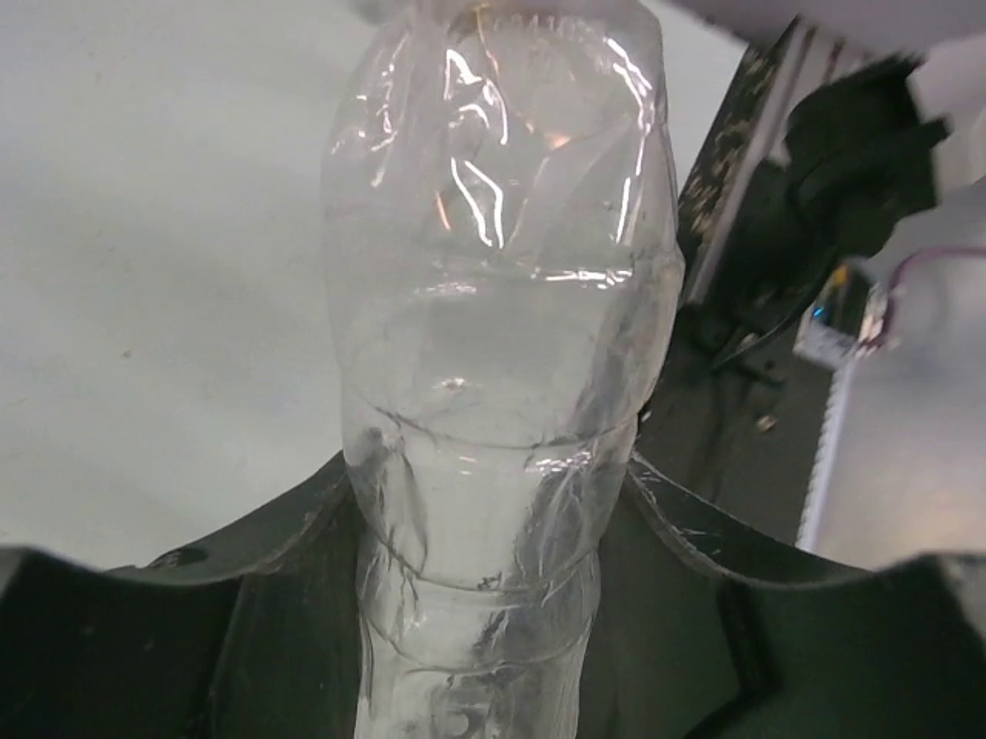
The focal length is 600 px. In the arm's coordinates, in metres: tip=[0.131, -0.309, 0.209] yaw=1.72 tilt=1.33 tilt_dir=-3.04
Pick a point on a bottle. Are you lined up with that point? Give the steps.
Bottle: at (490, 365)
Spot straight below the gripper: (490, 445)
Offset right in the picture ≈ -0.010 m
Offset up in the picture ≈ -0.005 m, ignoring height (the point only appears above the landing spot because of the viewpoint)
Picture right, in the arm's axes = (cos(yaw), sin(yaw)) = (cos(1.72), sin(1.72)) = (-0.149, 0.989)
Picture up, in the arm's axes = (-sin(yaw), cos(yaw)) = (-0.989, -0.149)
Move = offset right × picture right + offset up × picture up = -0.010 × (-0.149, 0.989) + (-0.005) × (-0.989, -0.149) = (0.006, -0.009) m
Goal = tip + move = (0.131, -0.309) + (0.006, -0.009) = (0.137, -0.318) m
Distance to move = √(0.006² + (-0.009)²) = 0.011 m
Lined up (within 0.02 m)? 0.011 < 0.02, so yes
